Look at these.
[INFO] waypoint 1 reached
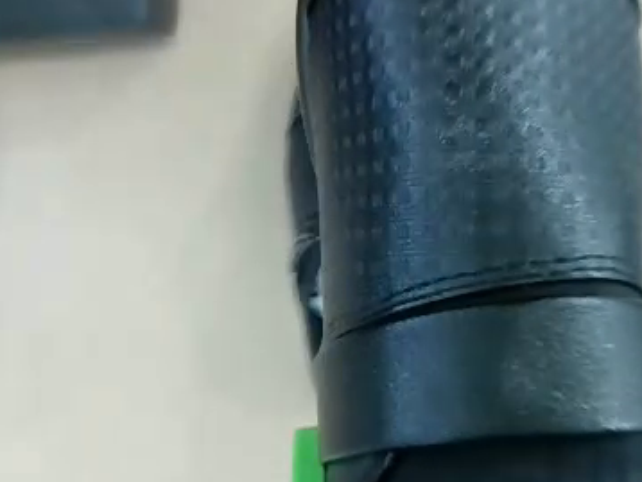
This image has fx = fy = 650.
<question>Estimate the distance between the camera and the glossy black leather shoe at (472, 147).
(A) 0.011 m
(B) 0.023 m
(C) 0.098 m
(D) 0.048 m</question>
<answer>C</answer>
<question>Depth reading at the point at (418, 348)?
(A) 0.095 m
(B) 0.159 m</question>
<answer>A</answer>
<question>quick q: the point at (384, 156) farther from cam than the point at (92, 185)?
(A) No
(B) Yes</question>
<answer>A</answer>
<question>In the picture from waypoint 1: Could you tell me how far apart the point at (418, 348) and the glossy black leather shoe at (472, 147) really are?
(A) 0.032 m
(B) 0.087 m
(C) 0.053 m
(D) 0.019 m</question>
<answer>A</answer>
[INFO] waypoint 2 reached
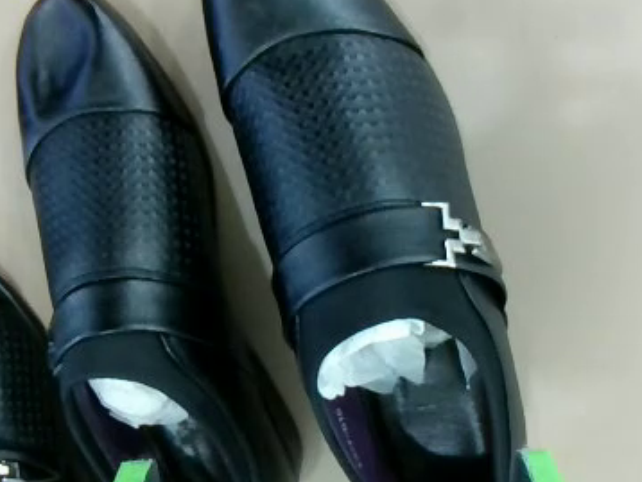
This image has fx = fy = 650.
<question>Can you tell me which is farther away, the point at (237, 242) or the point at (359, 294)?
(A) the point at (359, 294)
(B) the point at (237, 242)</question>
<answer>B</answer>
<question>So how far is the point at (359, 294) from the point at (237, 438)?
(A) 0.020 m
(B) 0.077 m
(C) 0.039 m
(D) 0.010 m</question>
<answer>B</answer>
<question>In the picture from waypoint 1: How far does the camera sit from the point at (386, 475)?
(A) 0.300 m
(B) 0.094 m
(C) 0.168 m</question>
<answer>B</answer>
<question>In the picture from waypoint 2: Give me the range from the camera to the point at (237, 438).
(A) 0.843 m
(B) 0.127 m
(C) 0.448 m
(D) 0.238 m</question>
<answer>D</answer>
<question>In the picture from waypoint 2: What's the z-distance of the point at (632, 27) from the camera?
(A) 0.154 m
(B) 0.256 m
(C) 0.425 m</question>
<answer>B</answer>
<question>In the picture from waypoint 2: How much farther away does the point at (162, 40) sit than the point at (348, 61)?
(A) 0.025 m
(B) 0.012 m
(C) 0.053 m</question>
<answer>C</answer>
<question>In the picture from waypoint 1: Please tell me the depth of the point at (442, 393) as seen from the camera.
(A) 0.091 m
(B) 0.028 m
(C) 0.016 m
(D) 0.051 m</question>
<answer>A</answer>
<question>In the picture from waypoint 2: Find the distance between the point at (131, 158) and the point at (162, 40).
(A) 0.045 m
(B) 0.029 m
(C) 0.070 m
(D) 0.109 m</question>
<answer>C</answer>
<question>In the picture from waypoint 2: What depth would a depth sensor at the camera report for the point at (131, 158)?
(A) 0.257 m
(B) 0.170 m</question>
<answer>A</answer>
